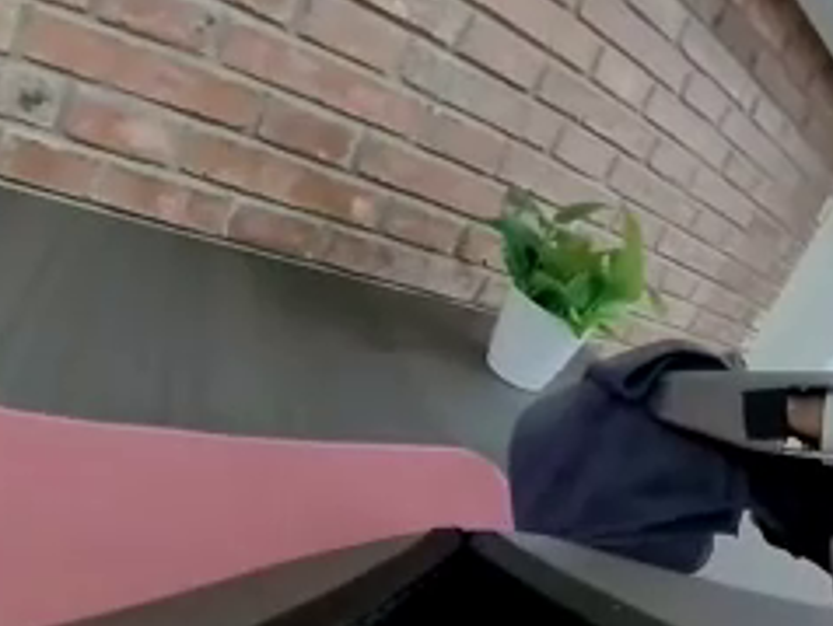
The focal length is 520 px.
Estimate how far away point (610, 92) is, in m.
0.699
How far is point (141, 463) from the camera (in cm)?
25.5
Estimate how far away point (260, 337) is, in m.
0.430
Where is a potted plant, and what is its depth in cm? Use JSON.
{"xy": [579, 271], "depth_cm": 57.1}
